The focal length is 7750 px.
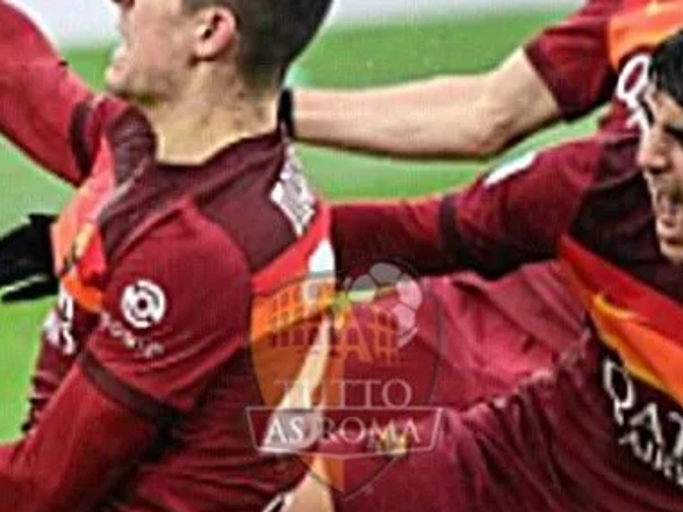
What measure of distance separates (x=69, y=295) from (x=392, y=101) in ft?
11.0

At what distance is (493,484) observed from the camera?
14.5 metres

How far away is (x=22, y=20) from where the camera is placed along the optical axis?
13.6 metres

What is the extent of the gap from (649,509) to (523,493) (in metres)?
0.49

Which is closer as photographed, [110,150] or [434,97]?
[110,150]

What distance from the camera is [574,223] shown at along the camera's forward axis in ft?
45.4

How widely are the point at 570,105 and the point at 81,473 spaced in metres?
3.85

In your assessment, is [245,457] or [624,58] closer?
[245,457]

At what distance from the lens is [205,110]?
484 inches

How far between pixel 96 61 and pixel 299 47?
93.5 feet

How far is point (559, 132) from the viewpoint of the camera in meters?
28.6

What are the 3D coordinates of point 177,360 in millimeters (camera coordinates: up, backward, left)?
(-162, -12059, 256)

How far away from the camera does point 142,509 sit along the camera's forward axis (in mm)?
12376

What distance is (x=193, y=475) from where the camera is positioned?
1240cm

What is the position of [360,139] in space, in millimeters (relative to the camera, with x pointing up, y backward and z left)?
(232, -15412, -37)

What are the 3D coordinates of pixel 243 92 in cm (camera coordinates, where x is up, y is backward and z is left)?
(26, -1234, 16)

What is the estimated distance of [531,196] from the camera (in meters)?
13.8

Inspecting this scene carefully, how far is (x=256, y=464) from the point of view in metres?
12.5

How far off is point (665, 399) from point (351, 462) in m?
0.97

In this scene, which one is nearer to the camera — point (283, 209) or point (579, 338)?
point (283, 209)

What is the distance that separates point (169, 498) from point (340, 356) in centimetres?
136
